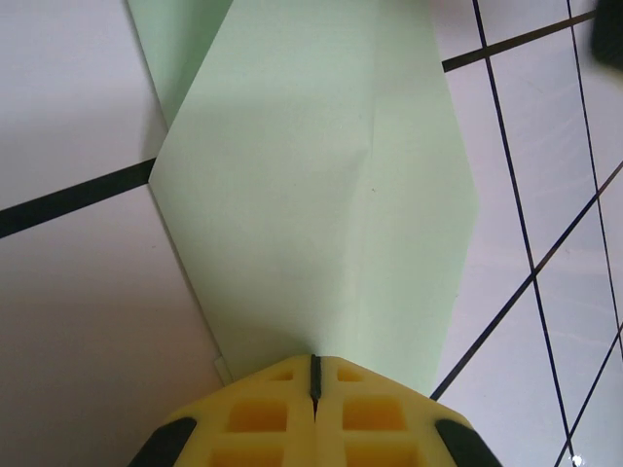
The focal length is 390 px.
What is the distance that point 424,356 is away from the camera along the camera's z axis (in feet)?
0.416

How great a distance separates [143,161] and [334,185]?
4.7cm

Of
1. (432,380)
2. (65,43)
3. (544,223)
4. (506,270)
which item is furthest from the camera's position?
(544,223)

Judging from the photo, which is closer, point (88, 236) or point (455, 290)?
point (88, 236)

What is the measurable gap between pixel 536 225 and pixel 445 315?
0.082m

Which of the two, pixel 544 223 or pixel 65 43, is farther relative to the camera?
pixel 544 223

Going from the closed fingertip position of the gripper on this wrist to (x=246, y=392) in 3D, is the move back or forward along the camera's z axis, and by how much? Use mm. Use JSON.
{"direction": "back", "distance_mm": 21}

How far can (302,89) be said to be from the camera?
0.095m

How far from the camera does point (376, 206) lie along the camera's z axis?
0.369 ft

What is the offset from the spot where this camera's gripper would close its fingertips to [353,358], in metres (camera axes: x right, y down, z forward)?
(0.011, 0.000, 0.013)

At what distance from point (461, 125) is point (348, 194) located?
65mm

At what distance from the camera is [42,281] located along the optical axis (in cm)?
6.4

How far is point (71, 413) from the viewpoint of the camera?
0.217 feet

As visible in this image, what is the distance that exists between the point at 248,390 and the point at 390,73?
3.82 inches

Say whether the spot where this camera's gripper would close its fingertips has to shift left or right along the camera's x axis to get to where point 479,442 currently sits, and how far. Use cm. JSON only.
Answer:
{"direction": "right", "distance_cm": 2.4}

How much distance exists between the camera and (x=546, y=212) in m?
0.186

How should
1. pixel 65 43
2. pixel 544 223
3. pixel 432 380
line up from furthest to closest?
pixel 544 223
pixel 432 380
pixel 65 43

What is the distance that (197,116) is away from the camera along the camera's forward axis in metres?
0.079

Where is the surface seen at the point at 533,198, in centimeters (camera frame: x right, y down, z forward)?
(10.4, -1.7, 17.8)

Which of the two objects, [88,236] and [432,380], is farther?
[432,380]

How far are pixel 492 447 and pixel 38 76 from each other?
18.7 cm

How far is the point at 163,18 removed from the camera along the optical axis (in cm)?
7.5

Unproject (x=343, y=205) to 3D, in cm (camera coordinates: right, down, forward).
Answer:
(0.9, -0.8, 10.3)

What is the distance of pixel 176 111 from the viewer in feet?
0.252

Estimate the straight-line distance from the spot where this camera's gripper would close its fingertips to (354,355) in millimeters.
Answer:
17

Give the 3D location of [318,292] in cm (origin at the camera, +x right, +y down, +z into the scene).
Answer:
(0.2, 1.4, 9.8)
